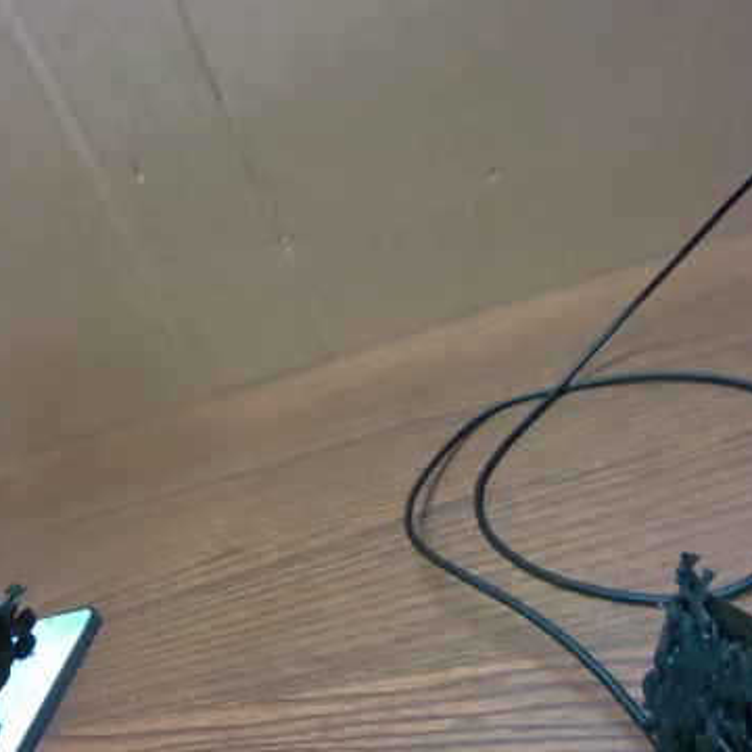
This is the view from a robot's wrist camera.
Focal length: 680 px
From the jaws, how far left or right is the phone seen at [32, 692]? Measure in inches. Left by 7.0 inches.
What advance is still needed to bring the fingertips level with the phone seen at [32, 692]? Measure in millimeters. About 203 millimeters.
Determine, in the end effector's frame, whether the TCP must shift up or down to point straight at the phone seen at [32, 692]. Down.
